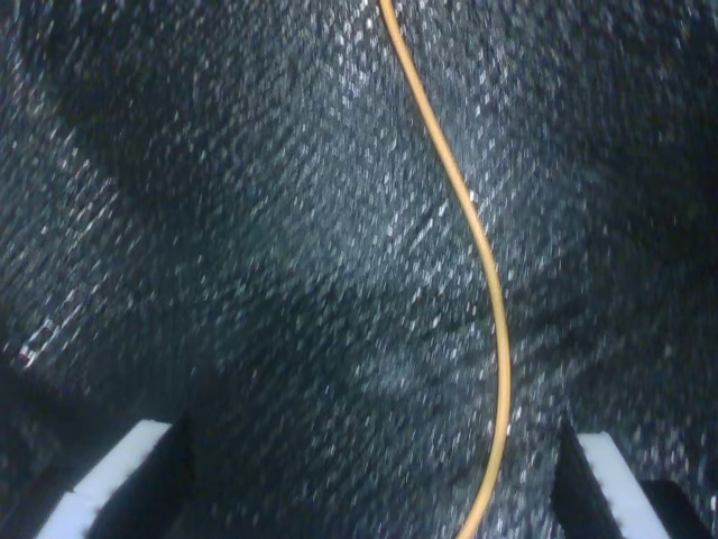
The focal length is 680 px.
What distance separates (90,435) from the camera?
36.9 centimetres

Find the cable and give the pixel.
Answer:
(487,258)

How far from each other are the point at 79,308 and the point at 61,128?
10.5cm

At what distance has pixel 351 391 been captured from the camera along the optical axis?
14.60 inches

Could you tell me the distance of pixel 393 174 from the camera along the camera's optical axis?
1.282 feet

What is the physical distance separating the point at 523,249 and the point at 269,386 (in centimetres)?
15.9

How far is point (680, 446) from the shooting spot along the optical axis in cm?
36.2

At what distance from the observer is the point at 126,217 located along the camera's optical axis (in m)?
0.39

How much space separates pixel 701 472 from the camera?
1.180 ft

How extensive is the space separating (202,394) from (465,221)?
173 mm

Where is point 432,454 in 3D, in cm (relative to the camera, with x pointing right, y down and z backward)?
(3.5, 9.9, -36.5)

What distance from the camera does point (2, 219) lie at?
0.39 metres

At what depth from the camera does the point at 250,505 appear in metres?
0.36

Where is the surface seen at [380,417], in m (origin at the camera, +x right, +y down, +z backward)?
(0.007, 0.081, -0.368)

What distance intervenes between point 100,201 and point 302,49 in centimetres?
14.5
